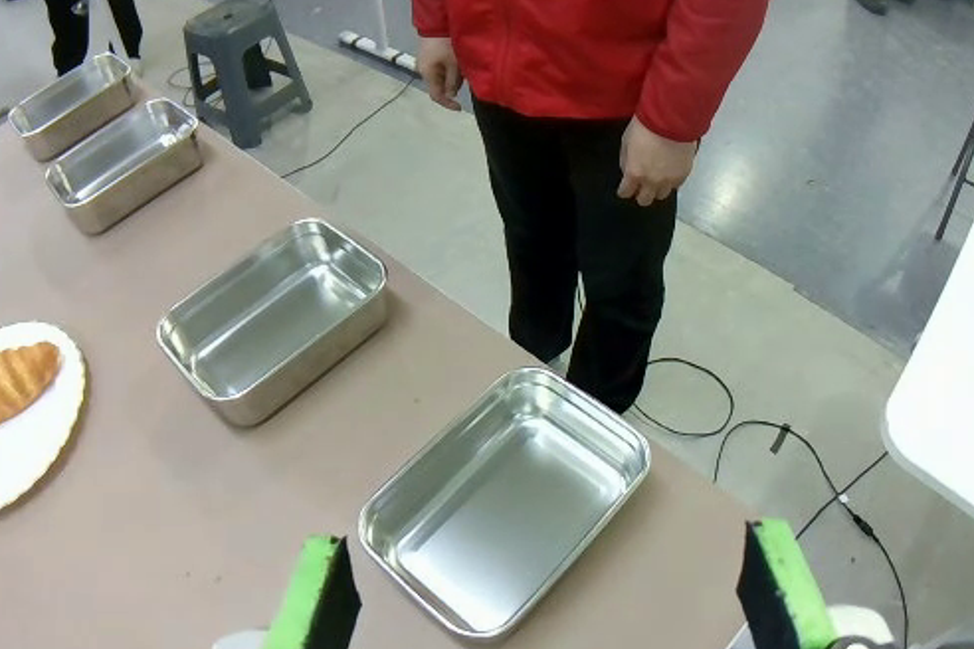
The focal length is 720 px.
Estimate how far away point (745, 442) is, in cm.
152.1
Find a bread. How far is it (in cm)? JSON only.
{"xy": [4, 382], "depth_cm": 55.2}
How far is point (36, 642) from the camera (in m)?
0.440
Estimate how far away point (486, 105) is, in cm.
102.6
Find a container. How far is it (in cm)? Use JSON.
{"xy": [480, 523], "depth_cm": 50.6}
